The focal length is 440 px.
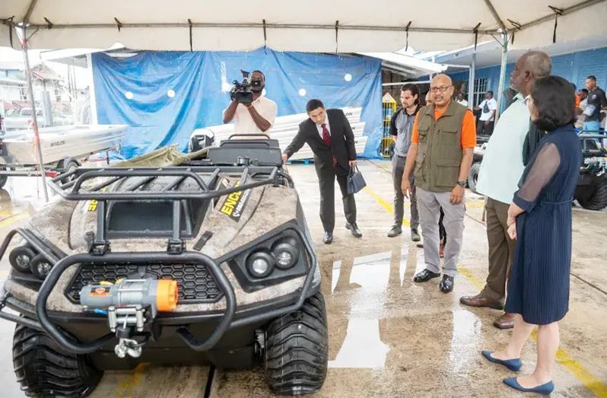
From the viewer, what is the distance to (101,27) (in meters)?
5.11

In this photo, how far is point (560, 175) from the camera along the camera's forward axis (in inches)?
88.6

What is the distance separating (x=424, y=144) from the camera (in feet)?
12.5

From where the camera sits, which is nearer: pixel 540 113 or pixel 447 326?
pixel 540 113

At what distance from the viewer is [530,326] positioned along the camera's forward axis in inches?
103

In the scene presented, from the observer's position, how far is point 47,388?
2225mm

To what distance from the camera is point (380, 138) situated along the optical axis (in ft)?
43.0

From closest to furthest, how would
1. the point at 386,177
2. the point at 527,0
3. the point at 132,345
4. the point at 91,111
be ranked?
1. the point at 132,345
2. the point at 527,0
3. the point at 386,177
4. the point at 91,111

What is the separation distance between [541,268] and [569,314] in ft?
4.93

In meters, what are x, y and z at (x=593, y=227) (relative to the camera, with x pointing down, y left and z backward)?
(0.39, -4.05, -6.11)

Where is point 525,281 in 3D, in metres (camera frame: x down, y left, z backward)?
(0.46, -1.23, -2.43)

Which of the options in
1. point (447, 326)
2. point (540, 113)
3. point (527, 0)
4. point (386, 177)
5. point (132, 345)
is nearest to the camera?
point (132, 345)

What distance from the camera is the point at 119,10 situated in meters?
4.83

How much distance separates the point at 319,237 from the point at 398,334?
2.51 metres

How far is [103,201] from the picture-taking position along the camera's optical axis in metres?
1.81

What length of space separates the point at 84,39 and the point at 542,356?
5425 mm

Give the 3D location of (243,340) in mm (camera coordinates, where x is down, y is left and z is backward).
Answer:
(660, 282, -2045)

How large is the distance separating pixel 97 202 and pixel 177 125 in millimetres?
10658

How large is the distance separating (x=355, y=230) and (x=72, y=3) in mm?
4081

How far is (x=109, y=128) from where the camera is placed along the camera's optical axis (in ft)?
32.7

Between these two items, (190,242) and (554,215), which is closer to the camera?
(190,242)

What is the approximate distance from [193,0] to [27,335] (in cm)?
381
